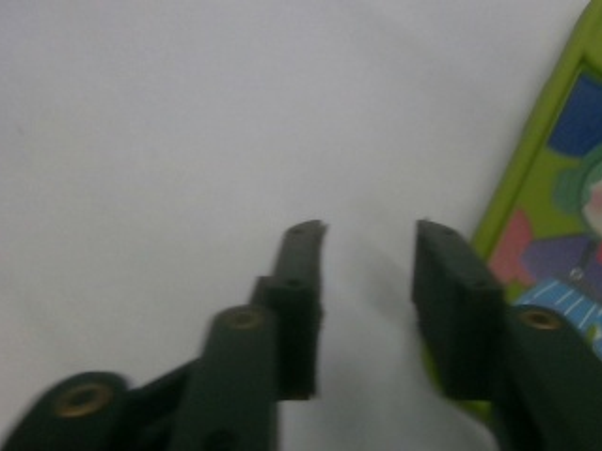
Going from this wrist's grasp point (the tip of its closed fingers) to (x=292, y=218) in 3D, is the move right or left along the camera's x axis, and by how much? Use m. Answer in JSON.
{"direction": "left", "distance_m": 0.020}

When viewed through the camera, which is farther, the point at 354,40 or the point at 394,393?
the point at 354,40

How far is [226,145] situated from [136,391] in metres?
0.103

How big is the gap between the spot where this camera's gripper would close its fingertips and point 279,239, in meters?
0.037

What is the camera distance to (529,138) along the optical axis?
122 millimetres

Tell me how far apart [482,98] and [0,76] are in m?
0.189

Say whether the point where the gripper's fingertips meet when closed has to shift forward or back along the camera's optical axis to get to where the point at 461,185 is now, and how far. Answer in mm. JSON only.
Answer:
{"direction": "forward", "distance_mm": 21}

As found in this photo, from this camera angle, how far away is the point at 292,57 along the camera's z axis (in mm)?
154

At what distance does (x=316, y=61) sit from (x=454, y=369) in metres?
0.121

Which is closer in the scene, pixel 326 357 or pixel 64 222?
pixel 326 357

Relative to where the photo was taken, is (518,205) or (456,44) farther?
(456,44)

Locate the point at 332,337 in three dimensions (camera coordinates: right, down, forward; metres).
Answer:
(0.010, 0.035, 0.128)

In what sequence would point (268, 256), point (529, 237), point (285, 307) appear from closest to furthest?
point (285, 307) < point (529, 237) < point (268, 256)

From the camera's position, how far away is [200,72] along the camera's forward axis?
0.160 metres

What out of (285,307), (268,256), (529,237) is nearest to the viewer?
(285,307)

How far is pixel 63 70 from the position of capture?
6.72 inches

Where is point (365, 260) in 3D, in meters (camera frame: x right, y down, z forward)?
(0.021, 0.011, 0.132)

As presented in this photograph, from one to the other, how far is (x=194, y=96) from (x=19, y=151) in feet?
0.233

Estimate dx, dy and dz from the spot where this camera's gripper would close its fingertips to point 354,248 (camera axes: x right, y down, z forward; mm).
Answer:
(0, 1, 22)

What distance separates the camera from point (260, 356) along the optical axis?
62mm

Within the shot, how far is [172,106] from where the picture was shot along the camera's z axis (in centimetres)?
15.8

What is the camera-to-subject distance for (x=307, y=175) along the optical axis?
0.467ft

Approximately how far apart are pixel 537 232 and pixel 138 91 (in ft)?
0.492

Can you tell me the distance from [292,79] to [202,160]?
4.5cm

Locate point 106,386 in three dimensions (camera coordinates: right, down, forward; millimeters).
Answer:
(-28, 23, 61)

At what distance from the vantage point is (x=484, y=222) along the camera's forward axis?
4.70 inches

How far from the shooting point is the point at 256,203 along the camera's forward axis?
0.470ft
